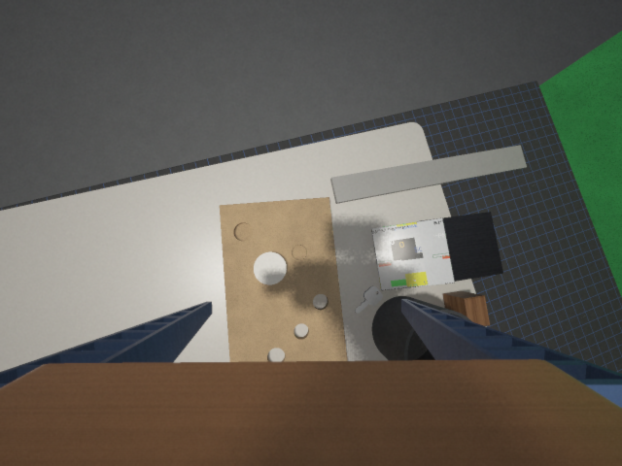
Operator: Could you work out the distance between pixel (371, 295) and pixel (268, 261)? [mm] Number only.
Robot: 131
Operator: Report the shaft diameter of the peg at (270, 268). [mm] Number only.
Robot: 36
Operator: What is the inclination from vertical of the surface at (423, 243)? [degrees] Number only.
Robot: 73
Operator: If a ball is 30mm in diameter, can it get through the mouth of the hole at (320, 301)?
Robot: No
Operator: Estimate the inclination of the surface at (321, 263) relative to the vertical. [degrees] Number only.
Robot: 90
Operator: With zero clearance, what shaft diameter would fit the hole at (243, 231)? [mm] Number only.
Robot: 22
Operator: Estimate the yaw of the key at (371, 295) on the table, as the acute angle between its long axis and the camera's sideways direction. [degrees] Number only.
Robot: 40
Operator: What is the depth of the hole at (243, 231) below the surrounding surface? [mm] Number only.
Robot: 5
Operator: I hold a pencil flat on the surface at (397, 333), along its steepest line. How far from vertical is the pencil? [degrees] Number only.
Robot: 0
